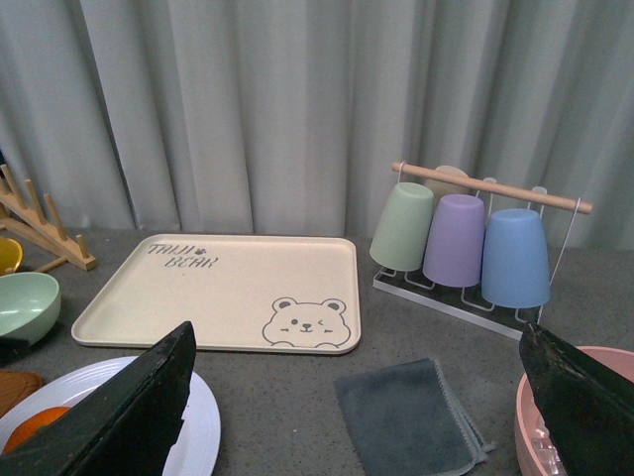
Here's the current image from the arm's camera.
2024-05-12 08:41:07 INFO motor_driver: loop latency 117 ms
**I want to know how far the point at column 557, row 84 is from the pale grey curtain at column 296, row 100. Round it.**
0.40 m

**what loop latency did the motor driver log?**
117 ms

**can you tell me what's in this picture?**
it's a dark tabletop in front of a grey curtain, with a cream tray with a bear face on it, three pastel cups hanging on a rack, a folded dark cloth, a white plate, a pink container and dark gripper fingers at the lower edges.

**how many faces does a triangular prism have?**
five faces

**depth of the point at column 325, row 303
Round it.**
0.57 m

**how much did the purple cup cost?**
the photo can't tell me what the purple cup cost.

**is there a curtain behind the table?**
yes, a grey curtain hangs behind it.

